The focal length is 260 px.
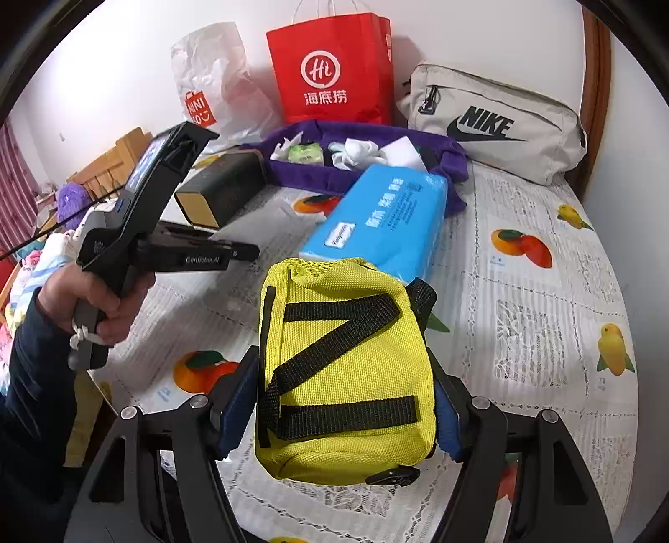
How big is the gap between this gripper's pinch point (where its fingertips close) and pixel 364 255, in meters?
0.072

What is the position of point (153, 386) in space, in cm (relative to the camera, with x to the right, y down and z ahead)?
(-17.1, 9.5, 17.7)

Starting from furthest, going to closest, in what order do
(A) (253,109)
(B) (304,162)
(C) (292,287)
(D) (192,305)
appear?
(A) (253,109) > (B) (304,162) > (D) (192,305) > (C) (292,287)

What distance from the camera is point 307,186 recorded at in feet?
1.106

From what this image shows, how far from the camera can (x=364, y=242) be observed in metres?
0.179

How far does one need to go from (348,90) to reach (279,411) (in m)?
0.520

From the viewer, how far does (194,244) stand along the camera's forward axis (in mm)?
165

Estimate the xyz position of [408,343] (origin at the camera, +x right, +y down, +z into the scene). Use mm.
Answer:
(28, 24, 100)

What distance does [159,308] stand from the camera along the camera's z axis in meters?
0.236

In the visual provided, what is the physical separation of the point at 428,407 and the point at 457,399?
12 mm

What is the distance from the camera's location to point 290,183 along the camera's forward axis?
348 millimetres

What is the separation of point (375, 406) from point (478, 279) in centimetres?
18.5

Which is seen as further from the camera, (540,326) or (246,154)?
(246,154)

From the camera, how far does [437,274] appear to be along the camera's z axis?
22.7cm

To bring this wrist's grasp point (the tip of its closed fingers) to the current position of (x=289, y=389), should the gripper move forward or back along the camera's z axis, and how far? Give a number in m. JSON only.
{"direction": "back", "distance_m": 0.040}

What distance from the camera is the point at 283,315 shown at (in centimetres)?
11.1

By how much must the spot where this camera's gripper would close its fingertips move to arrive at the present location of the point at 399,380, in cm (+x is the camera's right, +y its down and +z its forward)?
(2.1, 0.0, -3.9)

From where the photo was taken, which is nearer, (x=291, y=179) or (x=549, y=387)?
(x=549, y=387)

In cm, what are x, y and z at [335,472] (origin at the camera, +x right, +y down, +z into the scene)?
(-0.2, 6.7, 7.4)

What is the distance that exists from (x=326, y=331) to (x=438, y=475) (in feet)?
0.407

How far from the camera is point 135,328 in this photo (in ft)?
0.721

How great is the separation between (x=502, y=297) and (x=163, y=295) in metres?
0.355

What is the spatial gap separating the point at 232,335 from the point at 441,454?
0.189 m

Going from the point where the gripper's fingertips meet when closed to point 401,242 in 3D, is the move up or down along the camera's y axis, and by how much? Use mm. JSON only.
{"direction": "up", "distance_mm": 65}

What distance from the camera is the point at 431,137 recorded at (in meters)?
0.379

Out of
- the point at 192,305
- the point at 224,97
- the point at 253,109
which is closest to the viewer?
the point at 192,305
